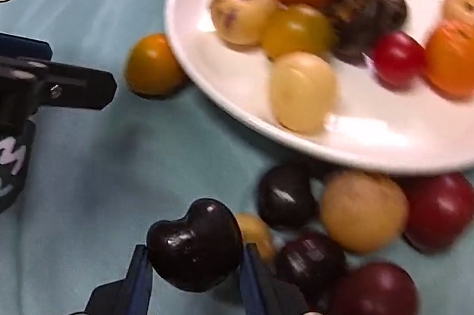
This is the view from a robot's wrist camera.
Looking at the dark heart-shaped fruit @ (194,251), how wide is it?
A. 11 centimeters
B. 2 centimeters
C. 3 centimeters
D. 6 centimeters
C. 3 centimeters
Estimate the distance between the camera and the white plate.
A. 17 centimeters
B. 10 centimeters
A. 17 centimeters
